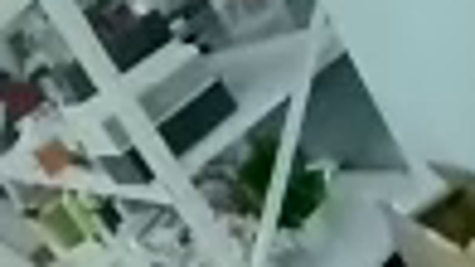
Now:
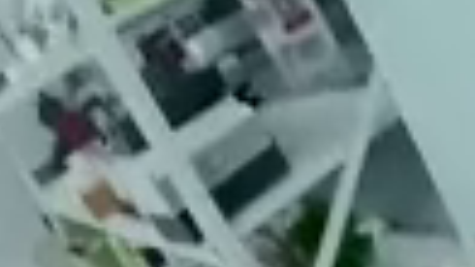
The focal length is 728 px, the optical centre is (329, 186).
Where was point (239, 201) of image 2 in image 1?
[188, 138]
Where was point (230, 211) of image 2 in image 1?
[179, 148]
